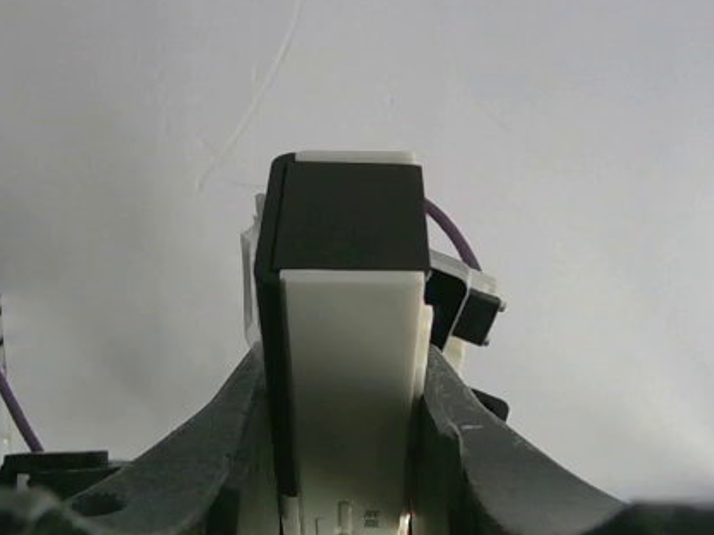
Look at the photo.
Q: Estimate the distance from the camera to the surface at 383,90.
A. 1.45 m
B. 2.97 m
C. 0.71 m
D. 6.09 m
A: C. 0.71 m
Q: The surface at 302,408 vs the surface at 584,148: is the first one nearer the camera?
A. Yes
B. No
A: A. Yes
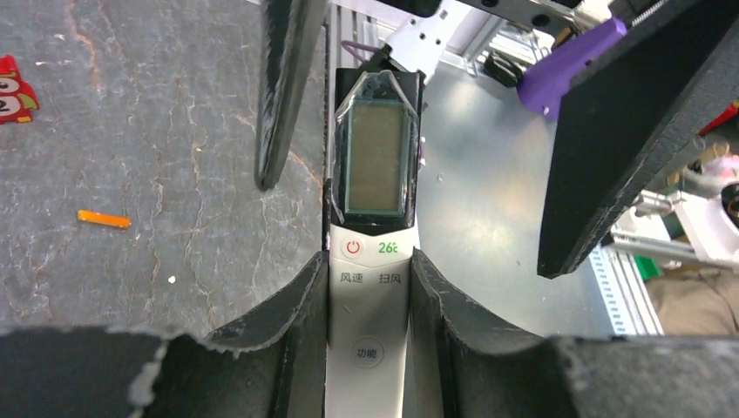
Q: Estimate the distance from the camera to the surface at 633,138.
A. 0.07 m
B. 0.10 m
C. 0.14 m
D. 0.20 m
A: B. 0.10 m
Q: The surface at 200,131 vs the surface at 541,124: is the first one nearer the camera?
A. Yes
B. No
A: A. Yes
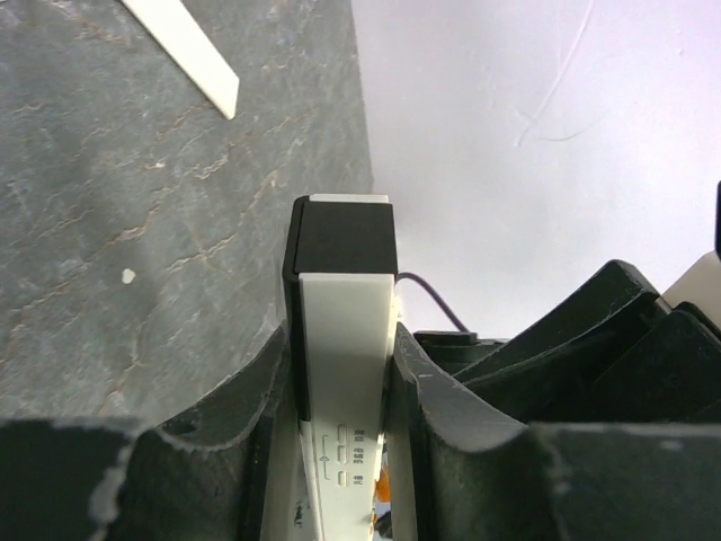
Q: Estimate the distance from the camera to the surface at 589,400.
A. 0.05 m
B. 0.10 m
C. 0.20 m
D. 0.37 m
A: C. 0.20 m
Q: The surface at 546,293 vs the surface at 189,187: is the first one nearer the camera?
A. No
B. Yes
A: A. No
